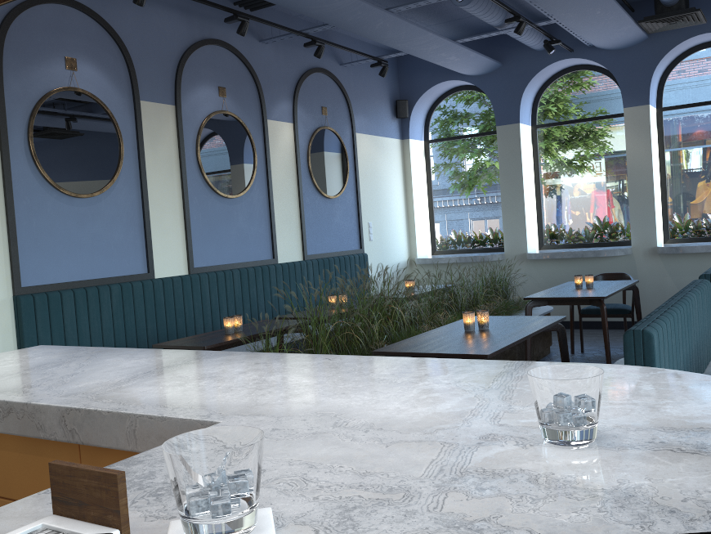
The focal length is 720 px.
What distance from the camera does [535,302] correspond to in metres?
6.29

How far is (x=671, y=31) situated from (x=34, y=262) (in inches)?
284

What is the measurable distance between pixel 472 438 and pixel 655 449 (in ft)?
0.86

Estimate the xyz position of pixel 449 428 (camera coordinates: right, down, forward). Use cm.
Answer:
(15, 26, 119)

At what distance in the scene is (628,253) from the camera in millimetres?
8659

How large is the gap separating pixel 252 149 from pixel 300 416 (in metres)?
6.34

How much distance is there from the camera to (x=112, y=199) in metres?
5.92

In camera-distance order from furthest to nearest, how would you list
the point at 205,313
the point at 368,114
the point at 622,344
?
1. the point at 368,114
2. the point at 622,344
3. the point at 205,313

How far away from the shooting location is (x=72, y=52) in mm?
5642

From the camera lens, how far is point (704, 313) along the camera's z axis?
14.4ft

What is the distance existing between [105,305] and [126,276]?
0.35 m

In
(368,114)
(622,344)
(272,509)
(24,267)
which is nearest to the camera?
(272,509)

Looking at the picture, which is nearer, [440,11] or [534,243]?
[440,11]

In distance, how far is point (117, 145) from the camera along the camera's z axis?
19.6 ft

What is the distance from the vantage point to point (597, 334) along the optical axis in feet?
28.2

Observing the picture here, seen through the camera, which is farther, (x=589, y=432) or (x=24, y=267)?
(x=24, y=267)

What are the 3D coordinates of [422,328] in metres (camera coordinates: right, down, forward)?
(0.57, 0.52, 6.17)

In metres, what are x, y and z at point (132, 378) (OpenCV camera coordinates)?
(-0.57, 0.28, 1.85)

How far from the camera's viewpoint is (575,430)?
3.38 ft

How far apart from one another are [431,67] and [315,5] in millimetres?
4041

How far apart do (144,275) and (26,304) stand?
114 cm

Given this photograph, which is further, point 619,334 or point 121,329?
point 619,334

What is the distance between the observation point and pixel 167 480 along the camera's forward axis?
3.38 ft
